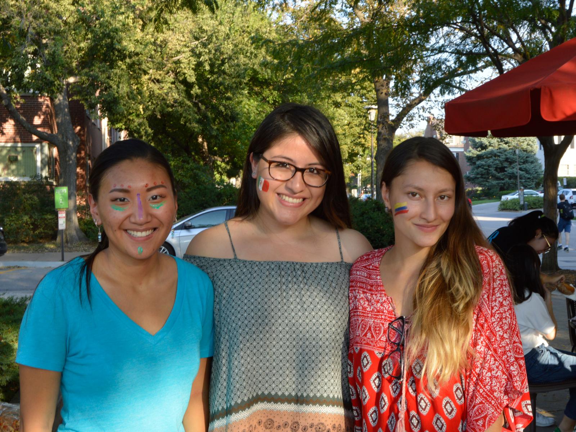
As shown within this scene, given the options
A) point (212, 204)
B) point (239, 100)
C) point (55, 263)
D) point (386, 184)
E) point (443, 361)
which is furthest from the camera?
point (239, 100)

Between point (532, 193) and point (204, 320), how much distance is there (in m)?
51.0

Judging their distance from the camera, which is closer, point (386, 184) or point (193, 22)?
point (386, 184)

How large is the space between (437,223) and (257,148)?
0.78 m

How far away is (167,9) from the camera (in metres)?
6.84

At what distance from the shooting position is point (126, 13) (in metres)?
16.9

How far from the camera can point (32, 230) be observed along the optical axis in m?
20.1

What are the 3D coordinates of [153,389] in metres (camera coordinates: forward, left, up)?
(1.78, 0.43, -0.55)

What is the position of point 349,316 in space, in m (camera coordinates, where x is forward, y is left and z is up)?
(2.18, -0.24, -0.39)

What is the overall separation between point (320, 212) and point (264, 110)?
90.0ft

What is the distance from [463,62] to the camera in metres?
10.3

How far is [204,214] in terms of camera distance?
46.5 feet

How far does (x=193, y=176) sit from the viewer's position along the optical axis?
2497 cm

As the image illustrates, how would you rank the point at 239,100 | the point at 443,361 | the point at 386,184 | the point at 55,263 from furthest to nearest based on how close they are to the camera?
the point at 239,100 > the point at 55,263 > the point at 386,184 > the point at 443,361

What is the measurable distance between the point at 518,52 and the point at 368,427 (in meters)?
9.14

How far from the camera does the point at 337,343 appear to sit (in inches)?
84.1

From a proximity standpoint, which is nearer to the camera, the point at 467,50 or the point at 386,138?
the point at 467,50

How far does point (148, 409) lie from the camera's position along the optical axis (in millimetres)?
1765

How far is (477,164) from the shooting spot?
5650 centimetres

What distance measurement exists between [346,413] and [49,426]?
3.44 feet

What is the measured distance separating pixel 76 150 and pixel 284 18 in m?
8.85

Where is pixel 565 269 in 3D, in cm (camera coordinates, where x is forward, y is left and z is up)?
(1190, -587, -113)

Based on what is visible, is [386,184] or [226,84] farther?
[226,84]
